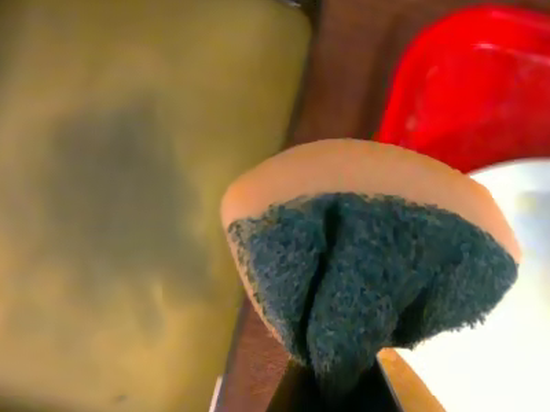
farther from lens, the black tray seen at <106, 203> or the folded orange sponge seen at <366, 265>: The black tray.
the point at <296, 400> distance from lens: 3 inches.
measured depth of the point at <209, 291>: 9 inches.
